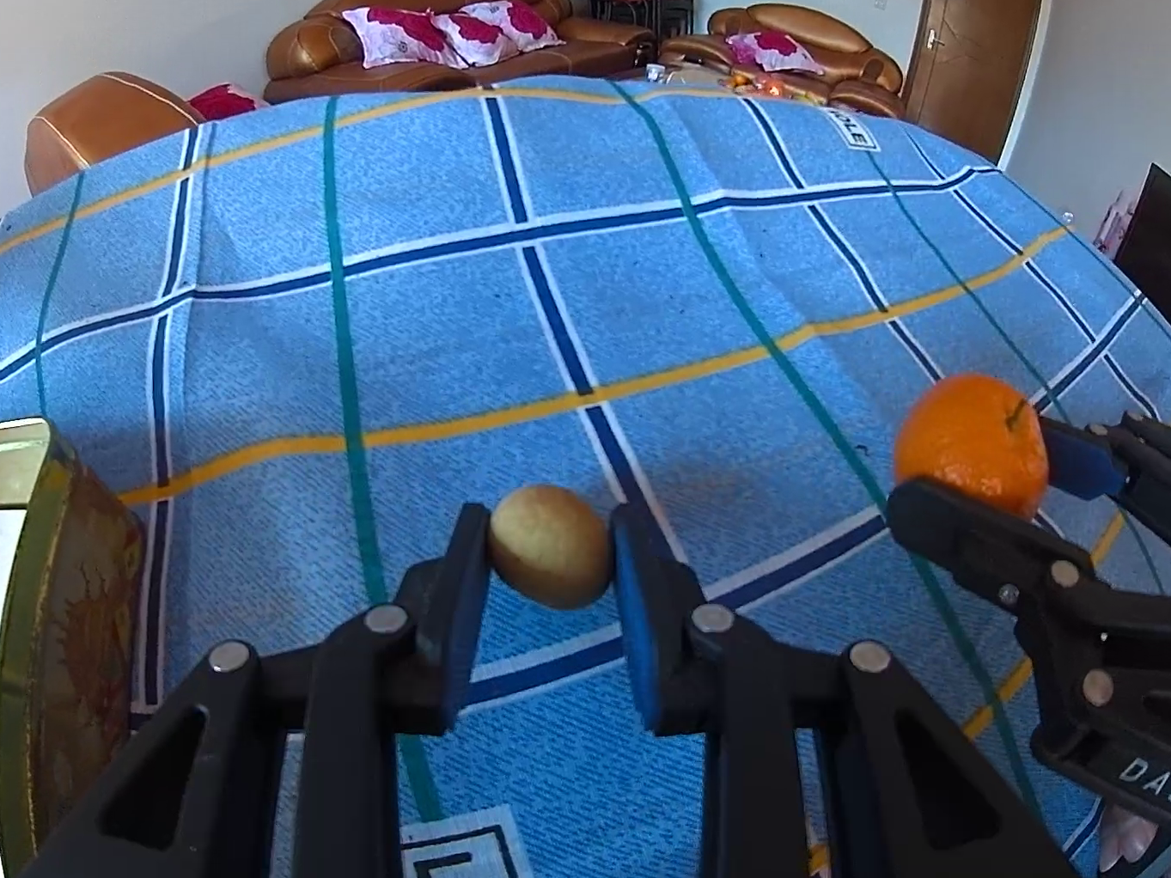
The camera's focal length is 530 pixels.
Give me the width of the small yellow-brown fruit located at (547, 542), please. Use millimeters. Format: JSON Answer: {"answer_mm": 25}
The small yellow-brown fruit located at (547, 542) or the blue checked cloth located at (695, 306), farther from camera? Format: JSON Answer: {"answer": "blue checked cloth"}
How far apart, point to point, are the small yellow-brown fruit located at (547, 542) and the blue checked cloth located at (695, 306)? Use millimeters. Format: JSON Answer: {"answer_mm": 135}
